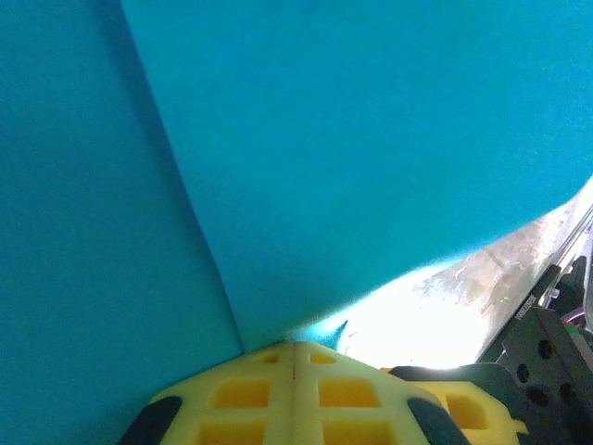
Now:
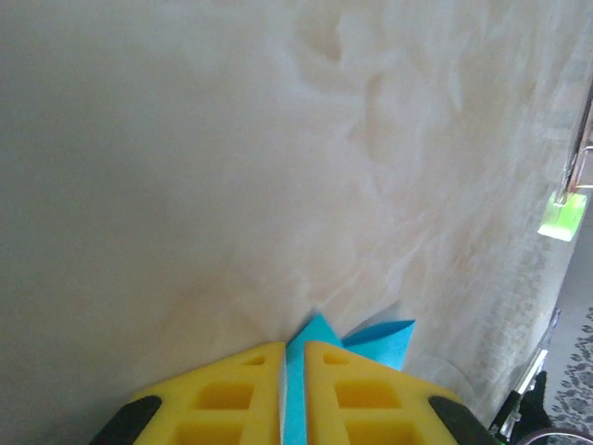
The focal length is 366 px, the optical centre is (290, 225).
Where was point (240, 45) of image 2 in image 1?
out of view
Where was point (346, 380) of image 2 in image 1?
moved
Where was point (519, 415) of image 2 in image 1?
[557, 292]
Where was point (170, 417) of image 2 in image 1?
on the gripper
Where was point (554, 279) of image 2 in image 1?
out of view
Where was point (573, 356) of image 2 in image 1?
out of view
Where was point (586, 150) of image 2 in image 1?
out of view
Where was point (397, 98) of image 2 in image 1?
out of view
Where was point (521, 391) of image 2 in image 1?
[559, 269]
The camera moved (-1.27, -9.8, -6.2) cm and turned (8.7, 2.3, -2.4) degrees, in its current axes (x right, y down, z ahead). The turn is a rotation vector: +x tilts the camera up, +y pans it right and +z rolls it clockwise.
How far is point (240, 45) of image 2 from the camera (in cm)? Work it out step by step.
In image 1: out of view, so can't triangulate
Depth ≈ 6.2 cm
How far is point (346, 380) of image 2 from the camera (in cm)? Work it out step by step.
In image 1: it moved, so can't triangulate
Depth ≈ 7.1 cm
